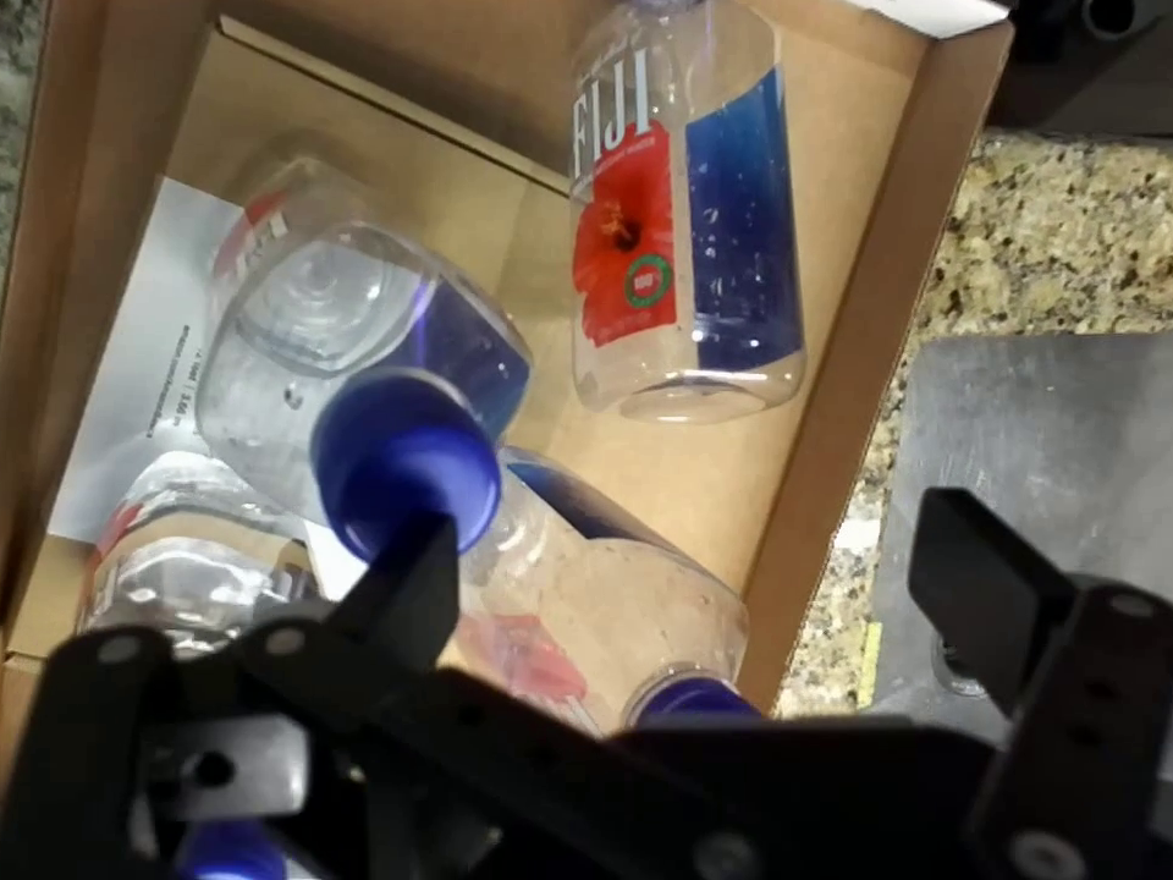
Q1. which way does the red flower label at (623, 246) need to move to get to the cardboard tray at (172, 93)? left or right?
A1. Left

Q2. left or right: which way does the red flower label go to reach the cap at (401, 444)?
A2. Left

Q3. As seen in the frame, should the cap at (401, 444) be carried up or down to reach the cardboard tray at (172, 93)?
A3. Up

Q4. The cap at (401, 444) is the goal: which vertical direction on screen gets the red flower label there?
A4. Down

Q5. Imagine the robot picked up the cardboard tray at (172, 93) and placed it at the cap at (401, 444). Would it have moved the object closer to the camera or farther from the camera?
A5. Closer

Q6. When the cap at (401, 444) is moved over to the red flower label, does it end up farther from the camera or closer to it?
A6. Farther

